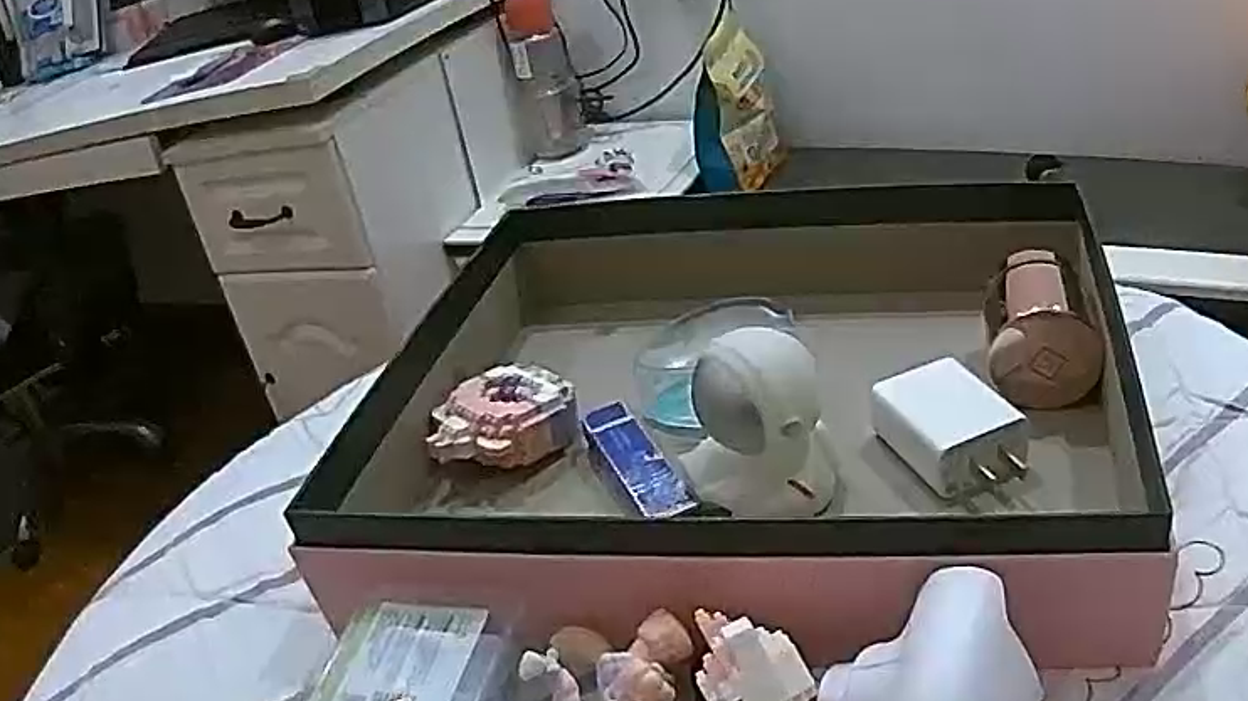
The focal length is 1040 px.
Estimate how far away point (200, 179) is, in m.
1.184
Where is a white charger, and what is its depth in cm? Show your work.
Location: (956, 432)
Endpoints: (898, 374), (1010, 483)
Apparent span = sqrt((1010 - 898)^2 + (483 - 374)^2) = 156 px
Physical span: about 5.9 cm
Distance = focal length * physical span / apparent span = 1040 * 5.9 / 156 = 39.3 cm
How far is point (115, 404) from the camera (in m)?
1.828
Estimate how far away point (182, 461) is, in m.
1.754
